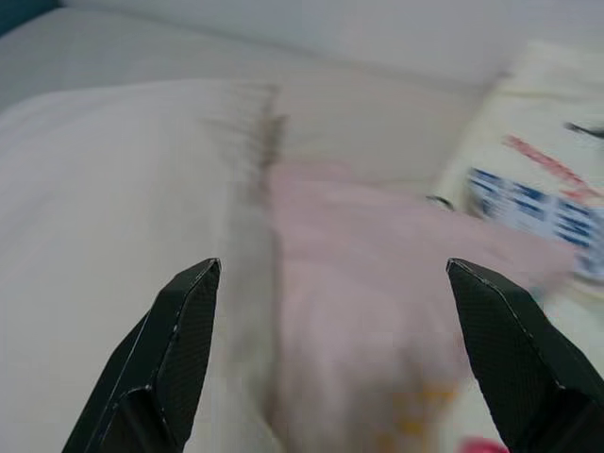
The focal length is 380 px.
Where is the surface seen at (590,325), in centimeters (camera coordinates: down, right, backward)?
(10.8, 30.0, -40.2)

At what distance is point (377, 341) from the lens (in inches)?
11.81

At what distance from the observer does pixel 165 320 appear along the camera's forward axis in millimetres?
80

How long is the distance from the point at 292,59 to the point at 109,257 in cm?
72.8

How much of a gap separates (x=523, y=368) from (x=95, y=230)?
10.02 inches

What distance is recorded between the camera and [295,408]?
0.243 meters

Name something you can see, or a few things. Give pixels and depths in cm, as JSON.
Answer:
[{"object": "pink sheet", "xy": [378, 302], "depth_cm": 31.6}]

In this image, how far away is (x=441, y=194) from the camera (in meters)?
0.527

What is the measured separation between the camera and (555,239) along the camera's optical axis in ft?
1.508

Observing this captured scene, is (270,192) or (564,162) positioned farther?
(564,162)

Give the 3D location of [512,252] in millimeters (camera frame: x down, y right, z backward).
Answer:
(29, 199, -364)

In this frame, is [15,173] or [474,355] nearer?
[474,355]

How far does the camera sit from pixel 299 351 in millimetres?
269

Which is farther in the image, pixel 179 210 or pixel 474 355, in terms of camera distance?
pixel 179 210

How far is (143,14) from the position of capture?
101.5cm

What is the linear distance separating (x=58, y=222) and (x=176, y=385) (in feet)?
0.763

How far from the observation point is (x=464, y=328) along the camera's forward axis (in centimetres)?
10.5

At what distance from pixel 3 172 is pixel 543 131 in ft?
2.245
